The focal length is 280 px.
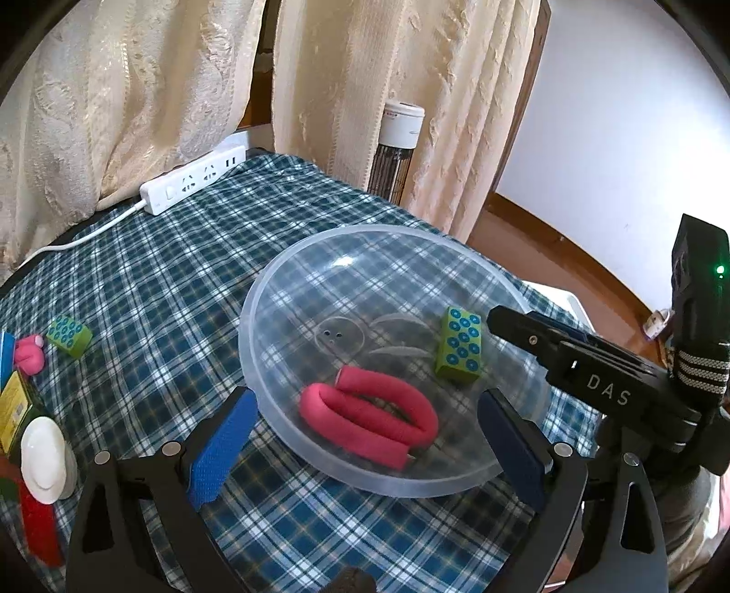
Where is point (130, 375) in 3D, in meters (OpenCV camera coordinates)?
(-0.176, 0.049, 0.150)

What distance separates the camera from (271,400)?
13.5 cm

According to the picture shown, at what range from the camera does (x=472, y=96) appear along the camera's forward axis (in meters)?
0.764

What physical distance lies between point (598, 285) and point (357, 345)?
2608 millimetres

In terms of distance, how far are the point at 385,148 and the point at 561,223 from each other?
2.183 m

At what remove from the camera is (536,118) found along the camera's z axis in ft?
5.176

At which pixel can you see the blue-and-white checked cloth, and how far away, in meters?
[183,256], 0.239 meters

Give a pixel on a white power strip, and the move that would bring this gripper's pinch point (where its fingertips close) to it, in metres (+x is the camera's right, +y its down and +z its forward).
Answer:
(192, 180), offset (-0.248, -0.217, 0.184)

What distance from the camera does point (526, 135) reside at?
1729 millimetres

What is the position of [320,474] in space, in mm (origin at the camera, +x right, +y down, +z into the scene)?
(-26, 95, 140)

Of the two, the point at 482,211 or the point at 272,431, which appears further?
the point at 482,211

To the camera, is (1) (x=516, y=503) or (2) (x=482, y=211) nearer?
(1) (x=516, y=503)

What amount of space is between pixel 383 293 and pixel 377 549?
0.198m

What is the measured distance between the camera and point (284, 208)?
319mm

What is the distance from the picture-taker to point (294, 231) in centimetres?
28.6

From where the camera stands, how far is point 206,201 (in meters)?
0.311

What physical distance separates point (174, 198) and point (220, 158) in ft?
0.315

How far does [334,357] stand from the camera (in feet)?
0.641

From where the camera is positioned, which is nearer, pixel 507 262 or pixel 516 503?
pixel 516 503
